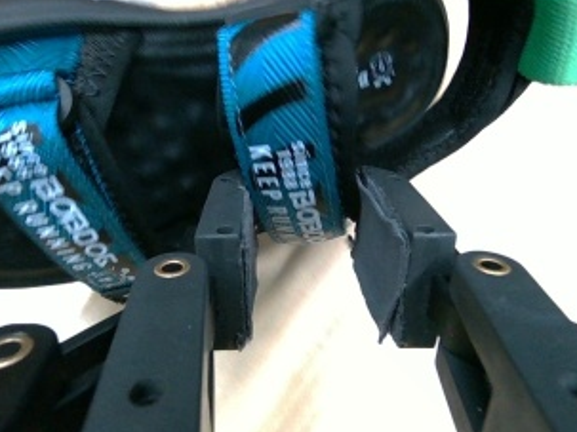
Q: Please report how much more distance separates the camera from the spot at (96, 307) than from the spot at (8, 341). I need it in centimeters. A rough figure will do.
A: Around 9 centimeters.
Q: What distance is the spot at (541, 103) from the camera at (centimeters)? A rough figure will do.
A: Around 20 centimeters.
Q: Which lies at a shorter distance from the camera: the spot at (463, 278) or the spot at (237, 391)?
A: The spot at (463, 278).
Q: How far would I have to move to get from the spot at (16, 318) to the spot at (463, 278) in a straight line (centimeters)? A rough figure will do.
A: Around 16 centimeters.
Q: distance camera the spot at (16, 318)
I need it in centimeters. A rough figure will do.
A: Around 15 centimeters.
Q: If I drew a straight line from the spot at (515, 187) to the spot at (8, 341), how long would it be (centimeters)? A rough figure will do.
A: Around 19 centimeters.
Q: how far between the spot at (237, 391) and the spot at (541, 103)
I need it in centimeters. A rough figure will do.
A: Around 19 centimeters.
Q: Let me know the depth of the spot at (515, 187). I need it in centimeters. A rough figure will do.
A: Around 18 centimeters.
